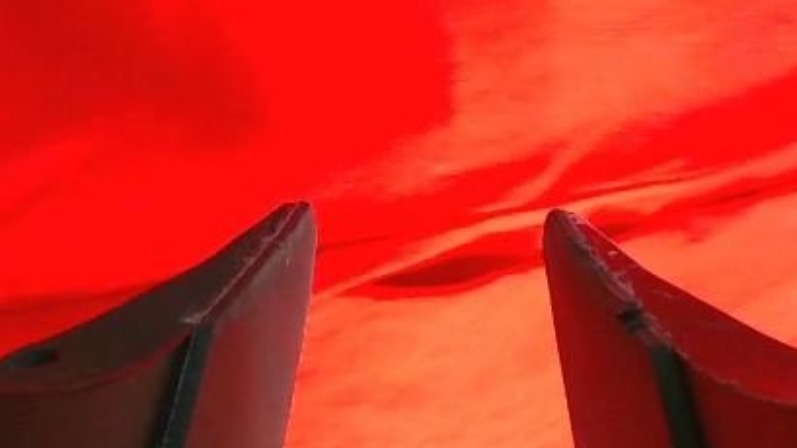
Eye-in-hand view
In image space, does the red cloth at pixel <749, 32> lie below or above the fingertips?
above
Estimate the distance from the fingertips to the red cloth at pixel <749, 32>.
12 cm
